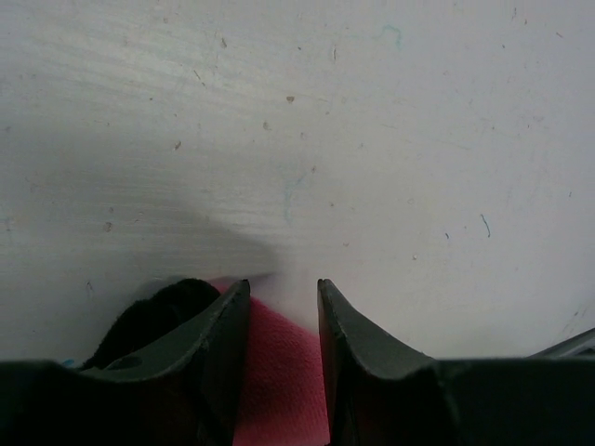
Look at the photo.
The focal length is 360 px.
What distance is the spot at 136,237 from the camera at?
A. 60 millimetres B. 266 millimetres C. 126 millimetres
C

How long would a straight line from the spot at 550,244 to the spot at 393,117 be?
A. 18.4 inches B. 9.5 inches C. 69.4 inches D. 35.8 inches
B

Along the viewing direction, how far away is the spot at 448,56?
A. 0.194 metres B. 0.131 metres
A

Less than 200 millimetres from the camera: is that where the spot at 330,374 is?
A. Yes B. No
A

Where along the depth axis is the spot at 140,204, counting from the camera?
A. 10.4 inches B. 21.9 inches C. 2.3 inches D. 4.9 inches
D

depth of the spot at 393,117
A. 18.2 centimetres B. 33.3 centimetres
A

